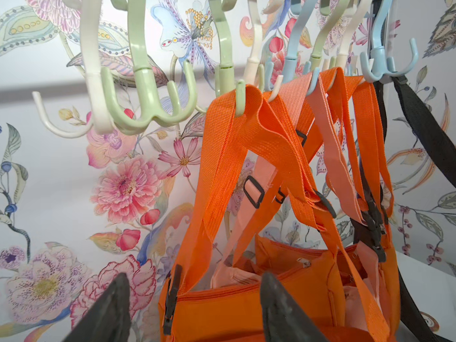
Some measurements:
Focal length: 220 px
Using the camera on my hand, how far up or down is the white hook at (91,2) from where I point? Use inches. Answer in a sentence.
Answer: Offset is 4.3 inches up.
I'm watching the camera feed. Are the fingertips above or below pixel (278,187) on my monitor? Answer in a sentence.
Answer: The fingertips appear below pixel (278,187) in the image.
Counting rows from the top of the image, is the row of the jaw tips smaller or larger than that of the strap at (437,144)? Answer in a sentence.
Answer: The row number is larger for the jaw tips.
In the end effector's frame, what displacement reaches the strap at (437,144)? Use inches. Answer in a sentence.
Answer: It's 12.6 inches to the right, 1.1 inches down and 8.2 inches forward in the gripper's frame.
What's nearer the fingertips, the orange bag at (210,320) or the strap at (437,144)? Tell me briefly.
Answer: Should be the orange bag.
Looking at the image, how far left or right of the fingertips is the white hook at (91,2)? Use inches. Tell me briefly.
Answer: 2.7 inches to the left, approximately.
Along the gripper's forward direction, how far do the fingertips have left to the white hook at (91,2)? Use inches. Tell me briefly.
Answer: About 4.3 inches.
